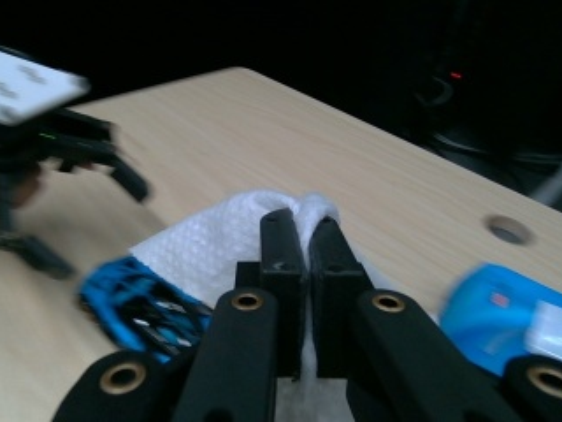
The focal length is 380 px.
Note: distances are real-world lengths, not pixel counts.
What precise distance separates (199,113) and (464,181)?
37.4 centimetres

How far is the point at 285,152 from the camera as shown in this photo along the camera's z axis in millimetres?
501

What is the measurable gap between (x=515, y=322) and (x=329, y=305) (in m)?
0.213

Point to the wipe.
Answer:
(236, 232)

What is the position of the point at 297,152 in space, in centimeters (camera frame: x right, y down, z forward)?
(2.1, -7.7, 50.4)

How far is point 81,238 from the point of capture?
0.346 m

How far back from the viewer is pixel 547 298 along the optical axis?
0.250 metres

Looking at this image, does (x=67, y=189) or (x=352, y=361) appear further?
(x=67, y=189)

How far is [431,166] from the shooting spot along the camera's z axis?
51.2cm

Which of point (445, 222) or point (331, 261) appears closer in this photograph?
point (331, 261)

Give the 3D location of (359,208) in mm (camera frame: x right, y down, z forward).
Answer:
(85, -3, 426)

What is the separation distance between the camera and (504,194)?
0.480m

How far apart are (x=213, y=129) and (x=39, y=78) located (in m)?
0.302

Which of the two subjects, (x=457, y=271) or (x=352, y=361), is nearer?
(x=352, y=361)

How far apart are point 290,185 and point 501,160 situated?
5.364 ft

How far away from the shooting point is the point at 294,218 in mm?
95

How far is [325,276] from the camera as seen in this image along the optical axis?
7.2cm

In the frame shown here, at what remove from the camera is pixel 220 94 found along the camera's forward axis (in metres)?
0.625
